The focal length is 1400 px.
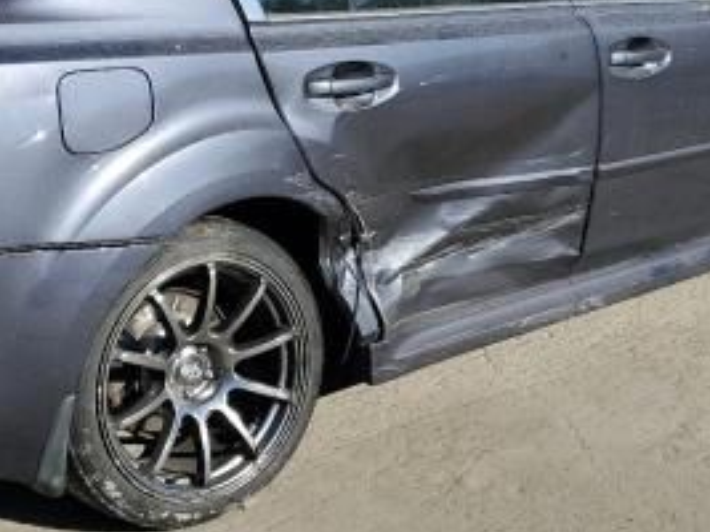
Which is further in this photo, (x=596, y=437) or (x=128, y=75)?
(x=596, y=437)

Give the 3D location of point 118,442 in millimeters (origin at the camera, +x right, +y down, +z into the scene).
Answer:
(-509, 378, 3021)

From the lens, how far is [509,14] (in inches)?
142

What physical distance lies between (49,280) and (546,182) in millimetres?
1481

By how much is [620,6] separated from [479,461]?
1.32 metres

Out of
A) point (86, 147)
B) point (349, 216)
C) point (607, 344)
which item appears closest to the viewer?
point (86, 147)

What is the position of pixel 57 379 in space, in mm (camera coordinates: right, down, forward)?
(-599, 226, 2816)

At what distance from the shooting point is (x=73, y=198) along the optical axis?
108 inches

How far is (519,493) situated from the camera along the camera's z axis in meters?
3.42

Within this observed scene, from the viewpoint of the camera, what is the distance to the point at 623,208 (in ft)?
12.9

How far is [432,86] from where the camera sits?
338cm

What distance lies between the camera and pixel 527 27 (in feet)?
11.9

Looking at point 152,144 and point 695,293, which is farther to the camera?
point 695,293

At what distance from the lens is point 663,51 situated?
3.94 metres

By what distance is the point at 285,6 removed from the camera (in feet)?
10.4

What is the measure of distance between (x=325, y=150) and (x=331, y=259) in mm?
276

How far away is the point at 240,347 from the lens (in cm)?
324

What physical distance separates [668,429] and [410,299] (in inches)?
32.1

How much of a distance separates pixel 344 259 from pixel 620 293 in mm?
1030

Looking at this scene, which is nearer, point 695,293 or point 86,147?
point 86,147

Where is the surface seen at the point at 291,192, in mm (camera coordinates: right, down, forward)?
(-143, -164, 3129)

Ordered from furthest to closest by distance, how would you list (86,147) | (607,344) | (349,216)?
(607,344)
(349,216)
(86,147)

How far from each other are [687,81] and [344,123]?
128 centimetres
